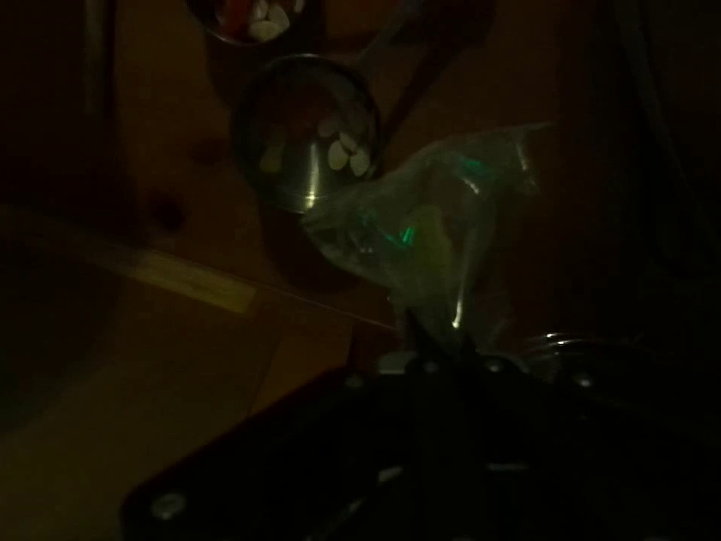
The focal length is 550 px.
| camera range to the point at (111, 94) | 13.7 inches. |
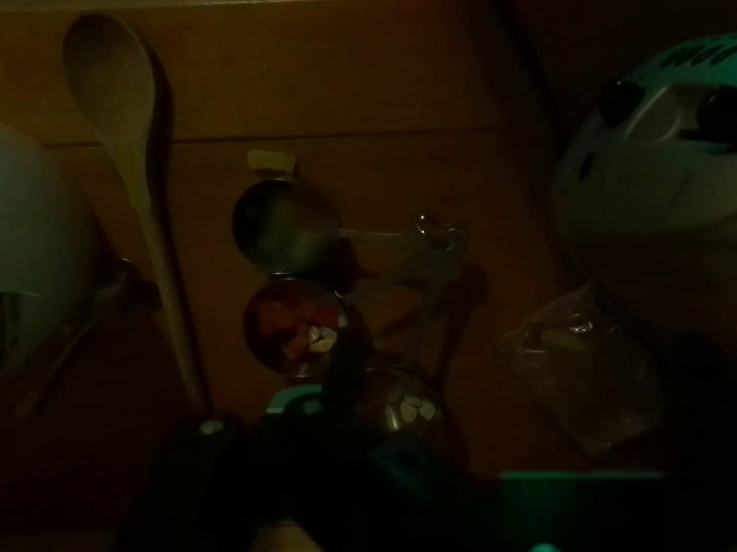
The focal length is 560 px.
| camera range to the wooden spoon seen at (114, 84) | 14.3 inches. |
